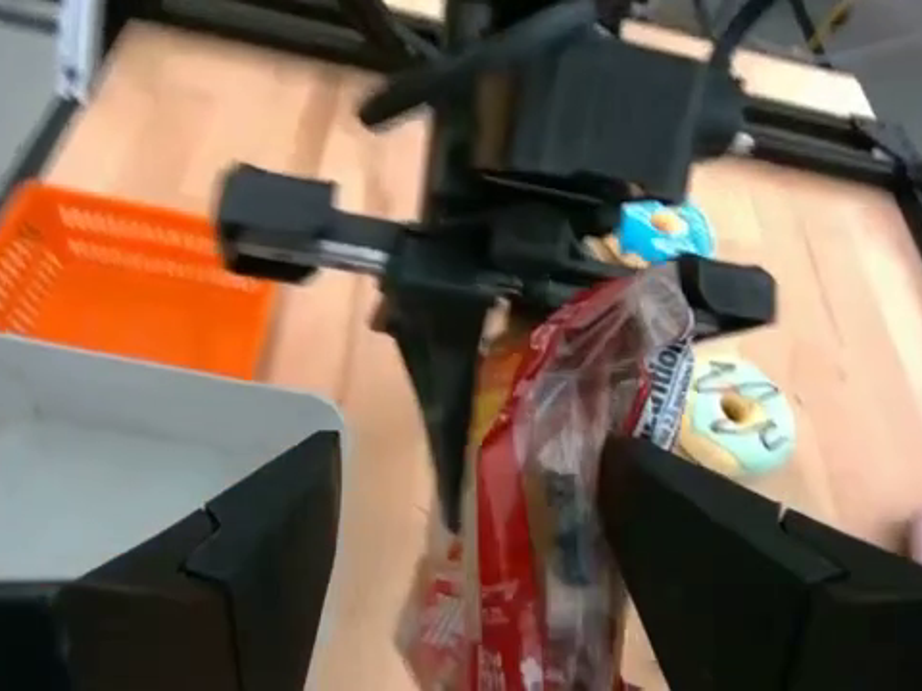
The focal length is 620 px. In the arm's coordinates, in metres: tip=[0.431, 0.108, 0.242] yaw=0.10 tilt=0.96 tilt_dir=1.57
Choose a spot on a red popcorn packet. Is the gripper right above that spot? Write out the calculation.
Red popcorn packet: pixel (559, 480)
Going straight down, the gripper lands at: (359, 650)
Offset right in the picture ~ 0.015 m
Offset up in the picture ~ -0.005 m (measured parallel to the ground, though from here the point appears above the landing spot)
Picture right, in the arm's axes = (cos(yaw), sin(yaw)) = (cos(0.10), sin(0.10)) = (0.995, 0.100)
Picture up, in the arm's axes = (-sin(yaw), cos(yaw)) = (-0.100, 0.995)
Move = offset right * picture right + offset up * picture up = 0.015 * (0.995, 0.100) + (-0.005) * (-0.100, 0.995) = (0.015, -0.003) m
New position = tip + move = (0.431, 0.108) + (0.015, -0.003) = (0.446, 0.105) m
Distance to move = sqrt(0.015**2 + (-0.003)**2) = 0.015 m
Lined up (within 0.02 m)? 0.015 < 0.02, so yes
